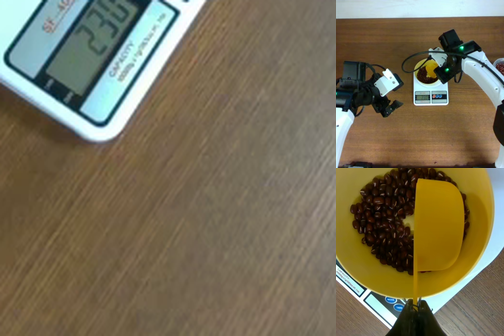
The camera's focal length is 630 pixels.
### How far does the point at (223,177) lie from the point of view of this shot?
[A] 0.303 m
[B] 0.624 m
A

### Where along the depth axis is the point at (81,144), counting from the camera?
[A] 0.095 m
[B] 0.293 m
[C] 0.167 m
B

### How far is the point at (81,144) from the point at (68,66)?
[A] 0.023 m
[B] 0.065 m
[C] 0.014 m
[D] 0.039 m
D

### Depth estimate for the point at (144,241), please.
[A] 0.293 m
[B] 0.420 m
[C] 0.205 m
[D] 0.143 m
A

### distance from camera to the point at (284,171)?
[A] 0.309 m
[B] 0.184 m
A

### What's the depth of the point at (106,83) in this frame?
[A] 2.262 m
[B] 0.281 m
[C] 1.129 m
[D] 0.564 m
B

